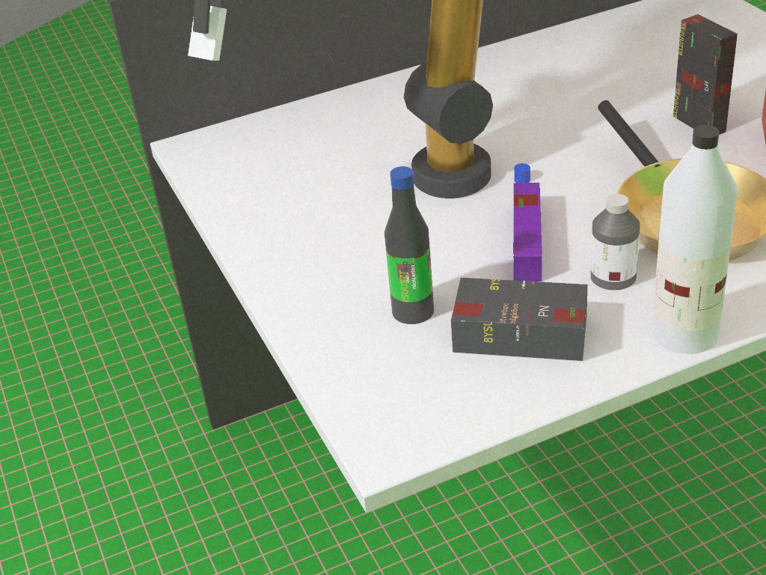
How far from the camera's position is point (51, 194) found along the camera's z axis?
10.891 ft

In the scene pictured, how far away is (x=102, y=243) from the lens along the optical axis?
310.0cm

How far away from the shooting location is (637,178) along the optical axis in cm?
178.4

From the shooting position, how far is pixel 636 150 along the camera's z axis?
182.8 centimetres

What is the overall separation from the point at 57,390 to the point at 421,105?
1288 mm

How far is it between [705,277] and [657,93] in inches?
28.05

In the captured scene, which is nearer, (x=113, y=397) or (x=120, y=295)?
(x=113, y=397)

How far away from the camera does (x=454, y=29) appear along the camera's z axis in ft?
5.595

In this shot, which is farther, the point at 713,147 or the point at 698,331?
the point at 698,331

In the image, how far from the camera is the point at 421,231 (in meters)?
1.528

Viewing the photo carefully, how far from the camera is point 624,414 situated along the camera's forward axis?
2440 millimetres

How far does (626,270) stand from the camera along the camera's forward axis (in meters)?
1.613

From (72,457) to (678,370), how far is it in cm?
145.8

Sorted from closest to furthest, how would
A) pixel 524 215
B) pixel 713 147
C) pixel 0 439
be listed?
pixel 713 147 → pixel 524 215 → pixel 0 439

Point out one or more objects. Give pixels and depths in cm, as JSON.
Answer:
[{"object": "bottle", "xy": [694, 247], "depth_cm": 141.0}]

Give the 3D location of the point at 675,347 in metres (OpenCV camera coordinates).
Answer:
(0.385, 0.078, 1.514)

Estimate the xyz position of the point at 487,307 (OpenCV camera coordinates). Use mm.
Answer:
(139, 26, 1535)

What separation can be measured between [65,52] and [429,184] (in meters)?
2.602
